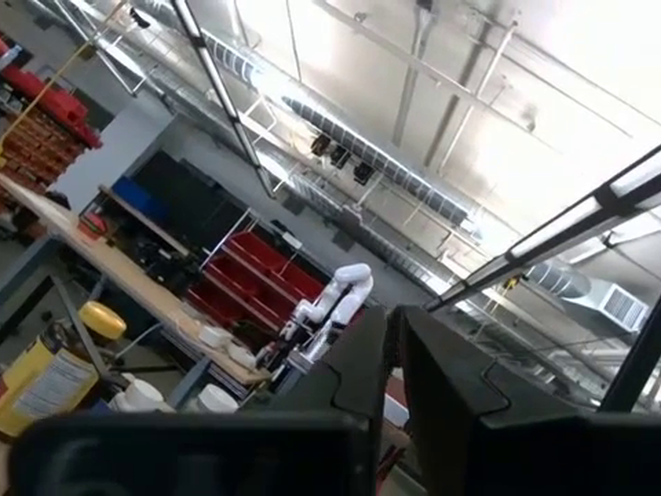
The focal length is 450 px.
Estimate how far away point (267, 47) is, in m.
4.18
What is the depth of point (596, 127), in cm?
269.6
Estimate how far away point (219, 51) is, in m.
4.16
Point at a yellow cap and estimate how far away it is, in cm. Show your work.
Location: (101, 318)
Edges: (81, 307), (122, 332)
Size in pixels = sqrt((122 - 81)^2 + (332 - 307)^2) = 48 px
Physical size: about 4.7 cm
Depth = focal length * physical size / size in pixels = 450 * 4.7 / 48 = 44.1 cm
